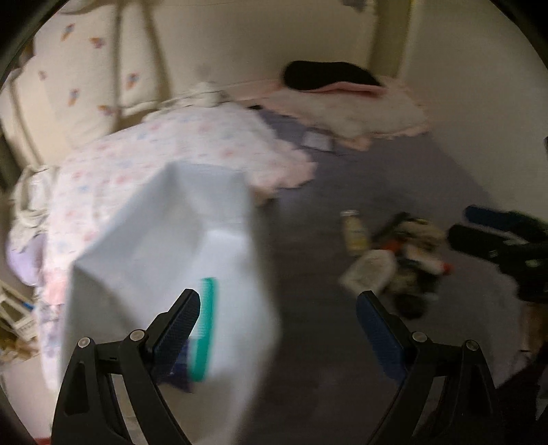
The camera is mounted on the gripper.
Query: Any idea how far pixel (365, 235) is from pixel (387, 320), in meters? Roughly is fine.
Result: 0.30
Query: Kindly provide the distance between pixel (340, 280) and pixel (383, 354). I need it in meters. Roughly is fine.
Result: 0.26
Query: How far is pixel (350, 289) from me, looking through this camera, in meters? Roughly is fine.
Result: 0.30
